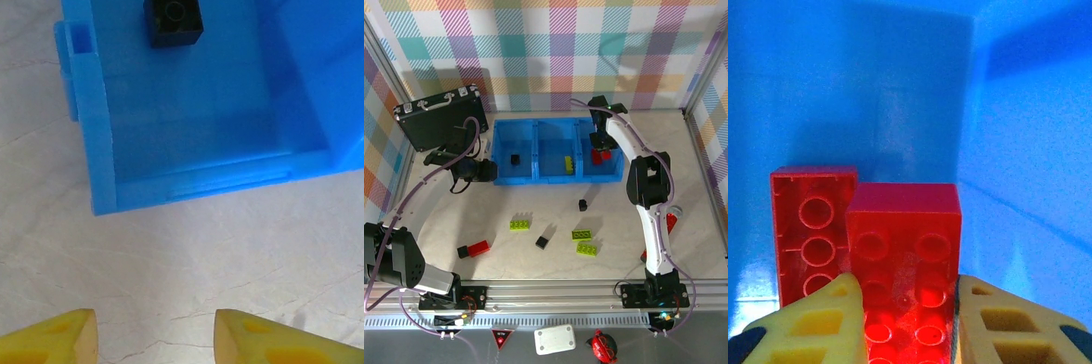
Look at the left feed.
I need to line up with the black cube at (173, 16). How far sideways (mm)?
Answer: 14 millimeters to the right.
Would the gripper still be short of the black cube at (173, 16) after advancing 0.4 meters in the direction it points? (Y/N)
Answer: N.
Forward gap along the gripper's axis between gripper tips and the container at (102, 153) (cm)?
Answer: 7 centimeters.
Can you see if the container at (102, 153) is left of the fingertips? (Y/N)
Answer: Y.
